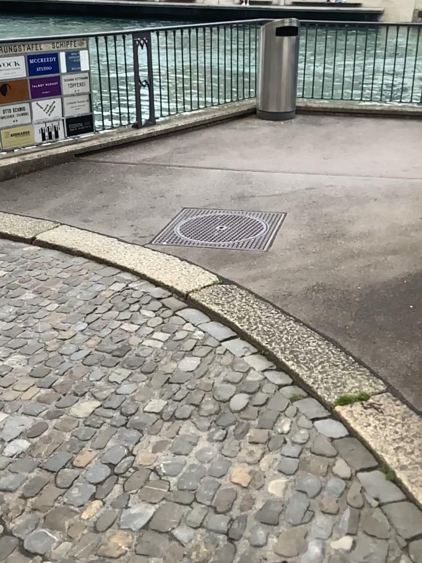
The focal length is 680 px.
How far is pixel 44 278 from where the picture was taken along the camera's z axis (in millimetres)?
4176

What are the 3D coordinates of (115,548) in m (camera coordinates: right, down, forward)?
(-0.29, 0.80, 2.13)

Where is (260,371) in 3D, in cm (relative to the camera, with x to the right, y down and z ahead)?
(22, 40, 309)

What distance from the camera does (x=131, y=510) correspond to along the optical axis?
2284 millimetres

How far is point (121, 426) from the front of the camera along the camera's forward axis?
2721mm

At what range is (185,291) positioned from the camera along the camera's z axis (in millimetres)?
3932

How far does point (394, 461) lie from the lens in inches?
96.7

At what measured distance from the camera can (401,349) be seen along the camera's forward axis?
3.17 metres

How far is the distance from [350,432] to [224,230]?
2.32m

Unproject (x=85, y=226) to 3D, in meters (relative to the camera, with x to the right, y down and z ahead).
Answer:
(-0.89, -0.39, 4.92)

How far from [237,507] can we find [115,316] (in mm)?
1598

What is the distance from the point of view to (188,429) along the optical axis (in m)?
2.70

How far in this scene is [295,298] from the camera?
12.2ft

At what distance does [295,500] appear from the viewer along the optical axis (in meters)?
2.30
